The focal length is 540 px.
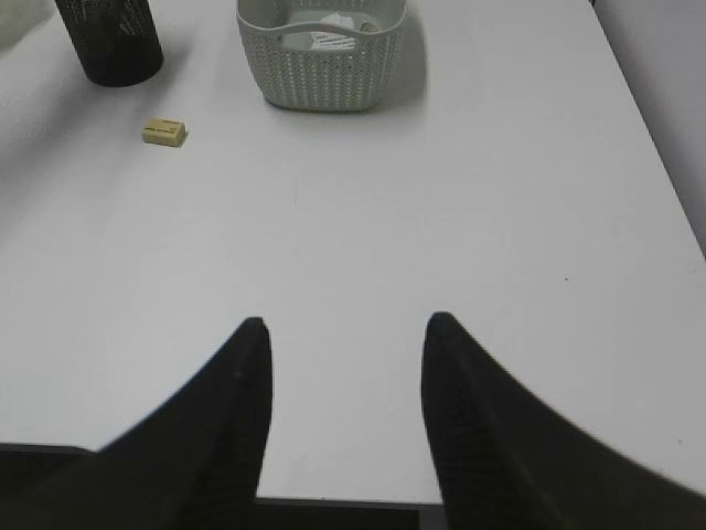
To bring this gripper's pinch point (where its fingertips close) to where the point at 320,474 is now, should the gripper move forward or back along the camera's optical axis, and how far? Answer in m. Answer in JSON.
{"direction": "forward", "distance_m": 0.204}

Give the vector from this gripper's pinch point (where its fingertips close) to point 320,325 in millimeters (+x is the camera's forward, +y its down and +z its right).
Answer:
(263, 32, -24)

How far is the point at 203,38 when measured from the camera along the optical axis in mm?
591

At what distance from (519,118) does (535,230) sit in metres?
0.137

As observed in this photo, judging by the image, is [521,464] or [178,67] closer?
[521,464]

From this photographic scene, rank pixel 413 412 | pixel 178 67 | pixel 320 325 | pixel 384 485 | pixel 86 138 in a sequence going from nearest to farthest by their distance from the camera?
pixel 384 485 < pixel 413 412 < pixel 320 325 < pixel 86 138 < pixel 178 67

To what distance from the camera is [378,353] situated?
0.372 m

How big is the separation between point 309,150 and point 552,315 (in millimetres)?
249

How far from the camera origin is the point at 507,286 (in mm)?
408

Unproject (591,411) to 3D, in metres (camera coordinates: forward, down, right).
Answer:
(0.352, 0.107, 0.153)

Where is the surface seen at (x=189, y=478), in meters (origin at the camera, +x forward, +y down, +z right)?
(0.064, 0.028, -0.020)

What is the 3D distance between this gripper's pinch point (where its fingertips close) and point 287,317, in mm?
272

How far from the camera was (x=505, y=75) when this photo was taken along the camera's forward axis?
564 millimetres

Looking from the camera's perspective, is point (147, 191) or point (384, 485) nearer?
point (384, 485)

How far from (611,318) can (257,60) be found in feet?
1.171

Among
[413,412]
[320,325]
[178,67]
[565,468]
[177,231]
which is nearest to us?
[565,468]

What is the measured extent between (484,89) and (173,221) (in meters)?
0.329

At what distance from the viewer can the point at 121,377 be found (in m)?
0.358

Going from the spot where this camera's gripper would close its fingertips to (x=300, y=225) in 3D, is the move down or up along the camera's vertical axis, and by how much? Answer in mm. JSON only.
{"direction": "up", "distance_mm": 41}

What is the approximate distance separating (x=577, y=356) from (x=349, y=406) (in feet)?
0.531

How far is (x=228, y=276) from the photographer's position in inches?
16.01

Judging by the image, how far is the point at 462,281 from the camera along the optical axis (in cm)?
41.0

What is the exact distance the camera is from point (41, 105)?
0.517 metres

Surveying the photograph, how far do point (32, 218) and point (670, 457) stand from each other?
487 mm

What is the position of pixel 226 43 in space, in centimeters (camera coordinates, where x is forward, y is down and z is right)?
(58.7, -21.7, -13.9)

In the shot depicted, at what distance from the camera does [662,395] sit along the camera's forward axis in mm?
360
